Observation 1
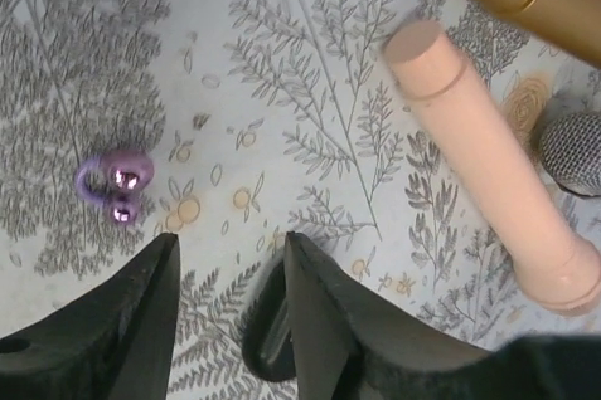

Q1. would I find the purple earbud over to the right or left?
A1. left

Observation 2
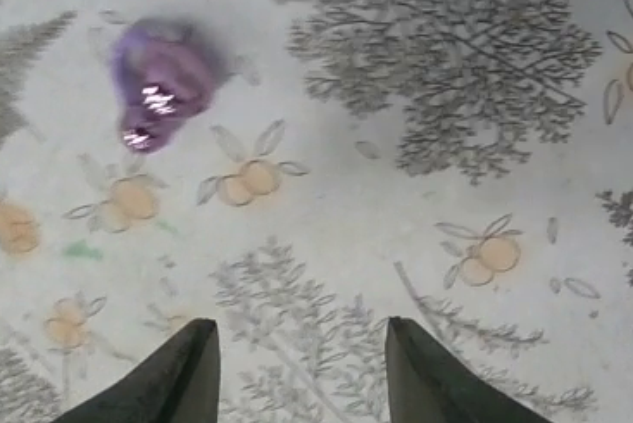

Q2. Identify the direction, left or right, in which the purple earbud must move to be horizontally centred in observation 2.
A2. right

